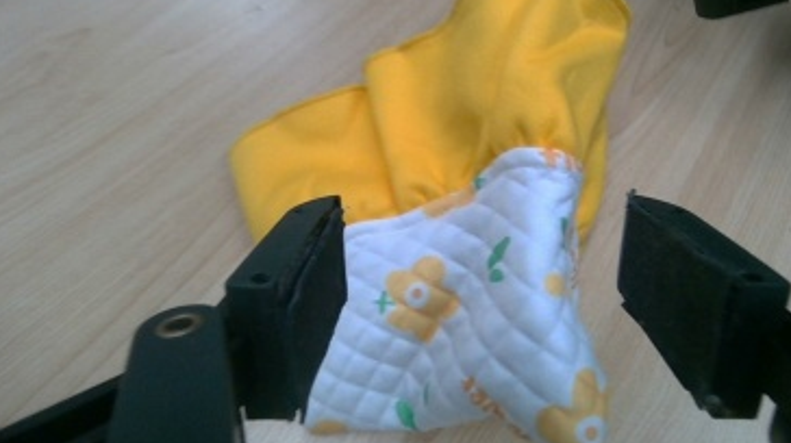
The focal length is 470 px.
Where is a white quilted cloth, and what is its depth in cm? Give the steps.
Pixel: (461, 344)
Edge pixels: (455, 424), (474, 183)
Size in the image = √((474 − 455)² + (424 − 183)²) = 242 px
Actual size ≈ 8.0 cm
Distance from the camera = focal length × actual size ÷ size in the image = 470 × 8.0 ÷ 242 = 15.5 cm
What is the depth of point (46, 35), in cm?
26.5
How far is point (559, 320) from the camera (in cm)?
12.9
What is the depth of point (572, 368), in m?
0.126
